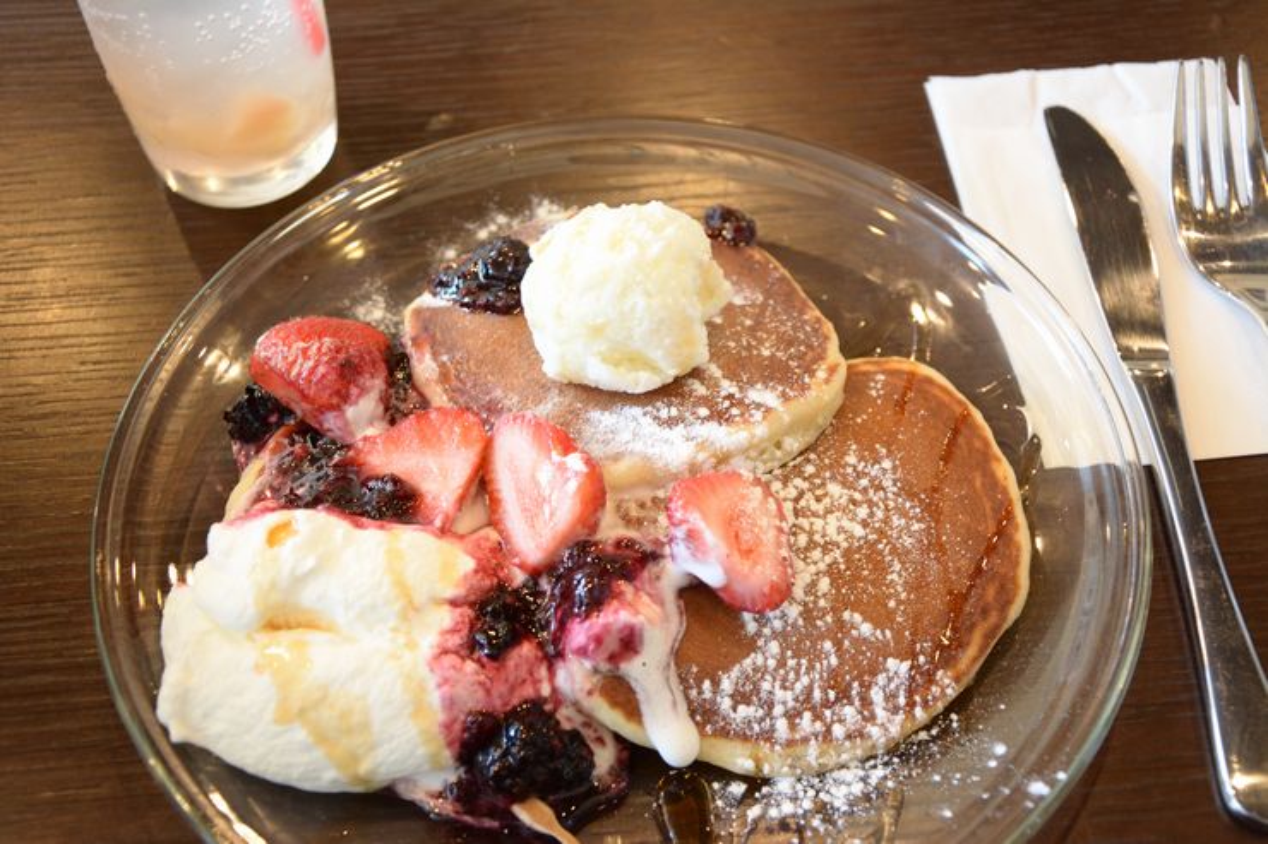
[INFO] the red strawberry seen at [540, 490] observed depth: 16.1 inches.
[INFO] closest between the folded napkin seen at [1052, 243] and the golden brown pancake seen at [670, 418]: The golden brown pancake.
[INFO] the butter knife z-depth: 17.6 inches.
